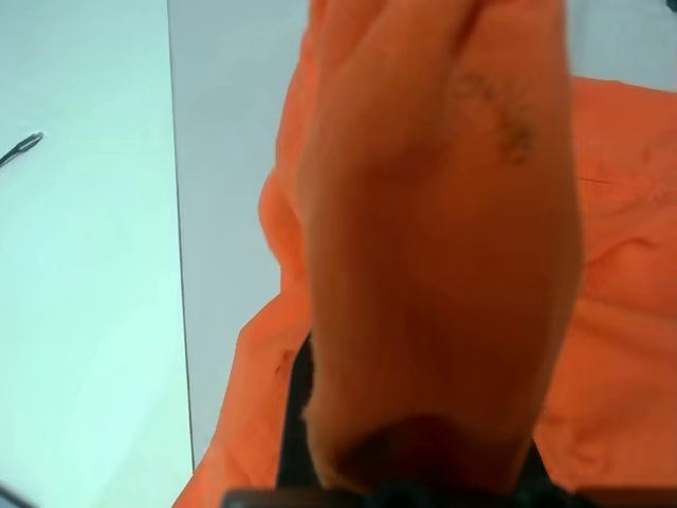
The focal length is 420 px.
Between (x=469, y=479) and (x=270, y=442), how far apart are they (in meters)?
0.105

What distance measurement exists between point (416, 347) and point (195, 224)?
0.282 metres

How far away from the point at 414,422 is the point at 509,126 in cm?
5.2

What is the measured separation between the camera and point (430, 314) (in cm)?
6.7

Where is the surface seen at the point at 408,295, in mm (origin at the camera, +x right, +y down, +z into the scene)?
(12, 7, 67)

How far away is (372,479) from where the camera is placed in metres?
0.067

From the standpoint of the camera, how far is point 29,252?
37.6 centimetres

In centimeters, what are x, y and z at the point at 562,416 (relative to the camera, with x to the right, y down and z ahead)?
(10.8, 7.7, 19.4)

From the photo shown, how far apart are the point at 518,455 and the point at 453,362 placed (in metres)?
0.019

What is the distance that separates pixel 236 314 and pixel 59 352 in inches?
6.18

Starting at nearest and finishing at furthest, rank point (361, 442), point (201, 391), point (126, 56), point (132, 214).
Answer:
point (361, 442) → point (201, 391) → point (132, 214) → point (126, 56)

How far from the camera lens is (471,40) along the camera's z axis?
70 millimetres

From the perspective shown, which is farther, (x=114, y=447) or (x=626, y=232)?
(x=114, y=447)

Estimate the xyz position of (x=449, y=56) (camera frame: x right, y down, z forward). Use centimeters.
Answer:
(1.9, -3.3, 6.9)

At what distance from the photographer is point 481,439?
6.7cm

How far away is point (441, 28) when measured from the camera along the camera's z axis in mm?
67

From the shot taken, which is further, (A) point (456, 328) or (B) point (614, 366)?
(B) point (614, 366)

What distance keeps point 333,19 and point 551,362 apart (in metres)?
0.079

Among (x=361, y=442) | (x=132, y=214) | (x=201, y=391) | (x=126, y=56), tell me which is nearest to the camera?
(x=361, y=442)

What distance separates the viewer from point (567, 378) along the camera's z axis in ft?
0.654

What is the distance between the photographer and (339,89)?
2.88 inches

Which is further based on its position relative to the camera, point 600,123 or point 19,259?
point 19,259

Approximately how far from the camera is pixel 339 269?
0.069 meters
